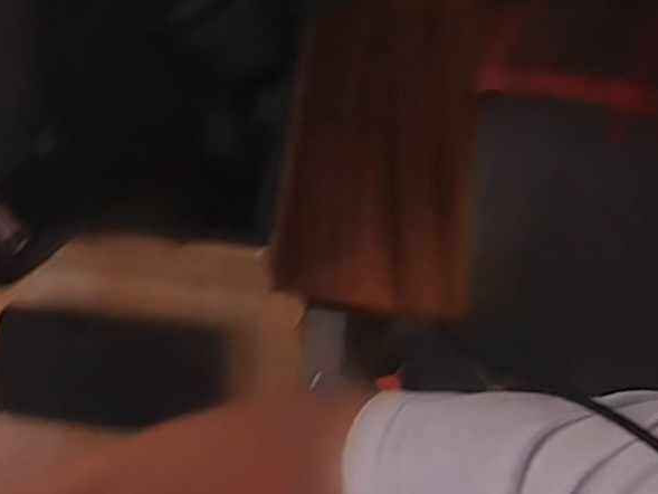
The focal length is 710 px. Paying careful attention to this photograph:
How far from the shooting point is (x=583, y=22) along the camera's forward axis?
1.188m

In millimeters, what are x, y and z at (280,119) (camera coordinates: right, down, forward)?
(-31, -83, 455)

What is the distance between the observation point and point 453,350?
1196mm

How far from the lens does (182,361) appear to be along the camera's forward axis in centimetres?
55.3

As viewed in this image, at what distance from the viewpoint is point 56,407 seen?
1.607 ft

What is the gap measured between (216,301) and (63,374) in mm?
128

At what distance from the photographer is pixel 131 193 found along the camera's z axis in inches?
16.74

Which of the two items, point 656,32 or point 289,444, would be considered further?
point 656,32

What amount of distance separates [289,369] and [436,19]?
29.8cm

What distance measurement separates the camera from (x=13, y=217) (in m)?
0.401

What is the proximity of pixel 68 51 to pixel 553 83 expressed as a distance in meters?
1.036

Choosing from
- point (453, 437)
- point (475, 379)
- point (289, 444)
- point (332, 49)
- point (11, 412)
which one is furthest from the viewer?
point (475, 379)

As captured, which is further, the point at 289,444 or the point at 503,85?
the point at 503,85

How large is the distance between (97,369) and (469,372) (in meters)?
0.783

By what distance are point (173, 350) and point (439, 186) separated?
0.243 m

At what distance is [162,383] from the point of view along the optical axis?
0.542m

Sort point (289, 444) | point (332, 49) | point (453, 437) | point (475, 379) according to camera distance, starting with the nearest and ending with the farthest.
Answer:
point (453, 437) → point (289, 444) → point (332, 49) → point (475, 379)

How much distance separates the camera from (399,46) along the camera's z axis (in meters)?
0.553

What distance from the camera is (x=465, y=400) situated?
39.9 cm

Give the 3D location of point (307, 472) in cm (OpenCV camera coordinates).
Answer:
(-1.3, 13.4, 41.9)

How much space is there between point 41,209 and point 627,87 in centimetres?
114.0

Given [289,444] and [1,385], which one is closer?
[289,444]

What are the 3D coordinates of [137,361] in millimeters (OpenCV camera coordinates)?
(-147, 88, 536)
